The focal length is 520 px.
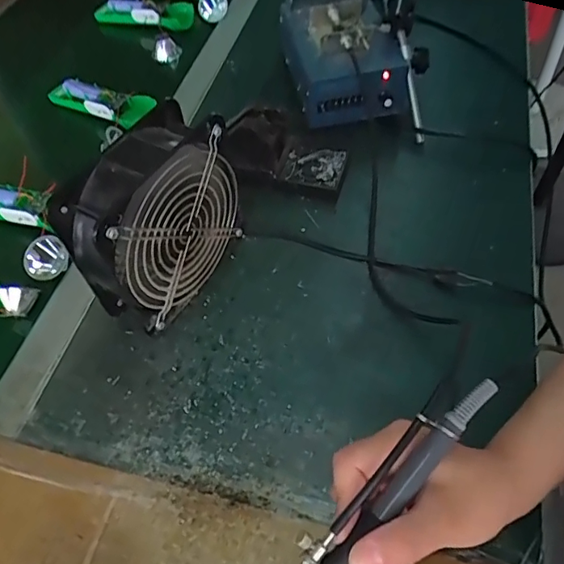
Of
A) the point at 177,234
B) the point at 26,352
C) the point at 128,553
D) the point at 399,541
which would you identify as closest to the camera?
the point at 399,541

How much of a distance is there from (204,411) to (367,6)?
368 mm

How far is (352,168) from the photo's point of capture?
514 millimetres

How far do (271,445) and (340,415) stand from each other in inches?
2.30

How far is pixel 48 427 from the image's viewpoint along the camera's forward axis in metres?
0.402

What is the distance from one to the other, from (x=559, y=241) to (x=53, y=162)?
997 millimetres

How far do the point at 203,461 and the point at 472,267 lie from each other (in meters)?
0.370

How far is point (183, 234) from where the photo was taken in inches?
16.00

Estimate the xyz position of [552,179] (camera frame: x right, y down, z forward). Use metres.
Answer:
(0.589, -0.223, 1.123)

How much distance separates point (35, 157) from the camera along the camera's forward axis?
0.851 m

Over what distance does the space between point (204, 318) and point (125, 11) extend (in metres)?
0.403

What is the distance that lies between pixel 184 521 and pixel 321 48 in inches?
15.53

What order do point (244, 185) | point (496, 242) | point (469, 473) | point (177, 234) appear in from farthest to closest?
1. point (496, 242)
2. point (244, 185)
3. point (177, 234)
4. point (469, 473)

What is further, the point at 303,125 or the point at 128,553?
the point at 303,125

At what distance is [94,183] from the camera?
351 millimetres

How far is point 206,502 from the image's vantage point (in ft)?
1.193

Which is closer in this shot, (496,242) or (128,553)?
(128,553)

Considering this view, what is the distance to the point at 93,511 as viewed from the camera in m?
0.363

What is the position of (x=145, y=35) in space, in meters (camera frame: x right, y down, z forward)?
(-0.163, -0.296, 0.617)

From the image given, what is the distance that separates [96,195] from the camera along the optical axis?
349 mm

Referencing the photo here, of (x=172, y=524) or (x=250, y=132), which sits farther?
(x=250, y=132)

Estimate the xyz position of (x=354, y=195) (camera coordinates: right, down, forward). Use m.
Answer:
(0.071, -0.085, 0.507)

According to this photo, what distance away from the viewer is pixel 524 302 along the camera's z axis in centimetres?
45.5
